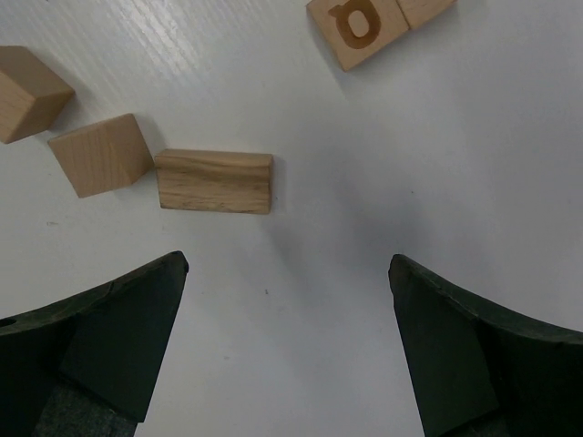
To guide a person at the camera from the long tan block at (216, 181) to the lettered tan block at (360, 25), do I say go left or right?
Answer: right
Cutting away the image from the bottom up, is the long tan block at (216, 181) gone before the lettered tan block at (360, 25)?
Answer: yes
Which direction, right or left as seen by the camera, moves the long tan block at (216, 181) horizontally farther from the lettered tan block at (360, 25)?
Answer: left
